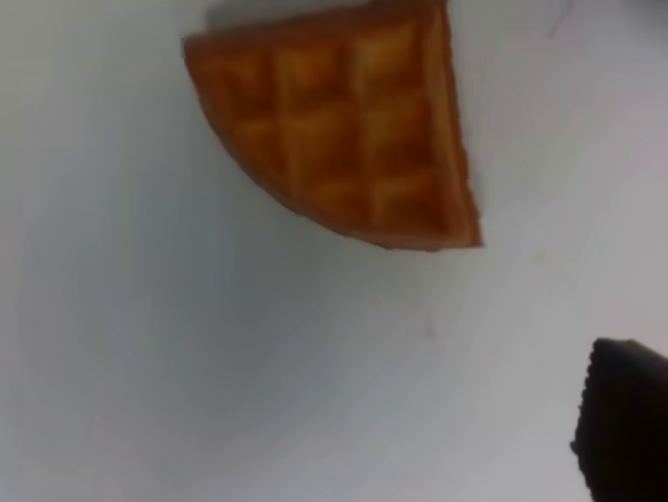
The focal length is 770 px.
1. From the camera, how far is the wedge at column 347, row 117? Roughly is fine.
That's 23 centimetres.
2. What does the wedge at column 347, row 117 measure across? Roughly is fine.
That'd be about 7 centimetres.
